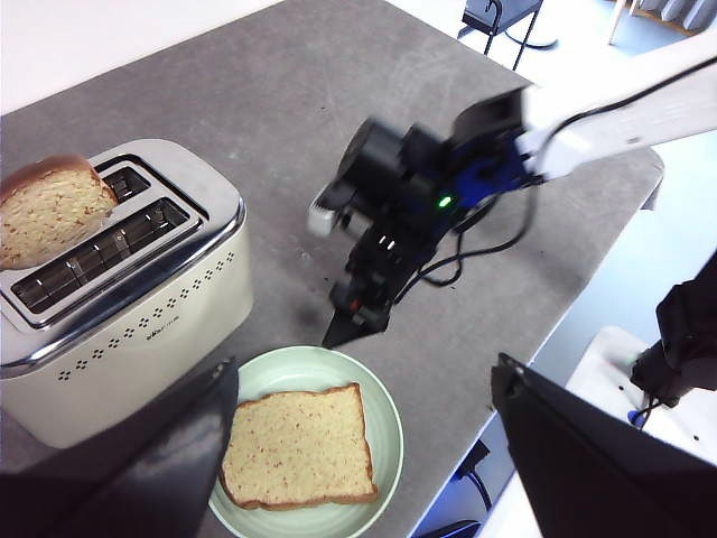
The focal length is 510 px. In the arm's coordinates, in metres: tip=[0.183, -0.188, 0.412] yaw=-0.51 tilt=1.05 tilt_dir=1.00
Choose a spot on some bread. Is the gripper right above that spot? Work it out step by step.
Bread: at (297, 453)
Where the gripper would land: below the picture
Gap right in the picture ≈ -0.028 m
Gap up in the picture ≈ 0.112 m
Picture right, in the arm's axes = (cos(yaw), sin(yaw)) = (cos(-0.51), sin(-0.51)) = (0.873, -0.488)
Picture up, in the arm's axes = (-sin(yaw), cos(yaw)) = (0.488, 0.873)
Move = gap right * picture right + gap up * picture up = -0.028 * (0.873, -0.488) + 0.112 * (0.488, 0.873) = (0.030, 0.111) m
Goal = tip + move = (0.183, -0.188) + (0.030, 0.111) = (0.213, -0.077) m
Length of the move = sqrt(0.030^2 + 0.111^2) = 0.115 m
Lined up (within 0.02 m)? 0.115 >= 0.02, so no
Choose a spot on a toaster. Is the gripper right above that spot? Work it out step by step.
Toaster: at (108, 322)
Where the gripper would land: below the picture
Gap right in the picture ≈ -0.171 m
Gap up in the picture ≈ 0.147 m
Picture right, in the arm's axes = (cos(yaw), sin(yaw)) = (cos(-0.51), sin(-0.51)) = (0.873, -0.488)
Picture up, in the arm's axes = (-sin(yaw), cos(yaw)) = (0.488, 0.873)
Move = gap right * picture right + gap up * picture up = -0.171 * (0.873, -0.488) + 0.147 * (0.488, 0.873) = (-0.078, 0.212) m
Goal = tip + move = (0.183, -0.188) + (-0.078, 0.212) = (0.105, 0.024) m
Length of the move = sqrt((-0.078)^2 + 0.212^2) = 0.226 m
Lined up (within 0.02 m)? 0.226 >= 0.02, so no
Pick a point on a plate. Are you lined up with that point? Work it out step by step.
Plate: at (303, 367)
Where the gripper would land: below the picture
Gap right in the picture ≈ -0.031 m
Gap up in the picture ≈ 0.207 m
Picture right, in the arm's axes = (cos(yaw), sin(yaw)) = (cos(-0.51), sin(-0.51)) = (0.873, -0.488)
Picture up, in the arm's axes = (-sin(yaw), cos(yaw)) = (0.488, 0.873)
Move = gap right * picture right + gap up * picture up = -0.031 * (0.873, -0.488) + 0.207 * (0.488, 0.873) = (0.074, 0.196) m
Goal = tip + move = (0.183, -0.188) + (0.074, 0.196) = (0.257, 0.008) m
Length of the move = sqrt(0.074^2 + 0.196^2) = 0.210 m
Lined up (within 0.02 m)? 0.210 >= 0.02, so no
